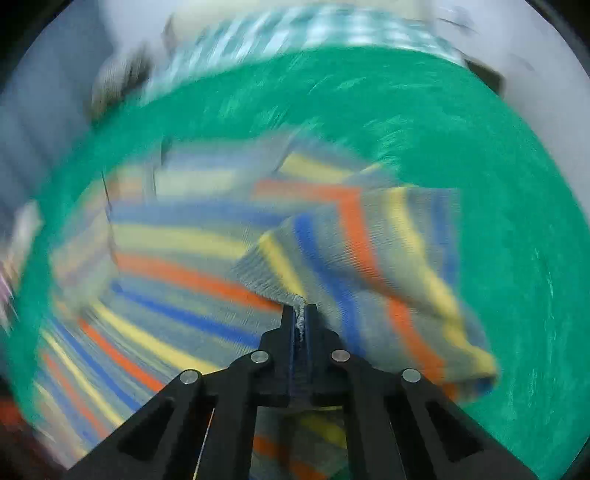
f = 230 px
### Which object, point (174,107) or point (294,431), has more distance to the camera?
Point (174,107)

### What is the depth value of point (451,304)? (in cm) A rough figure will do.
10 cm

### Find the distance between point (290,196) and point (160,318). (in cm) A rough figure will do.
12 cm

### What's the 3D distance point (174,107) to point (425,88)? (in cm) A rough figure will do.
50 cm

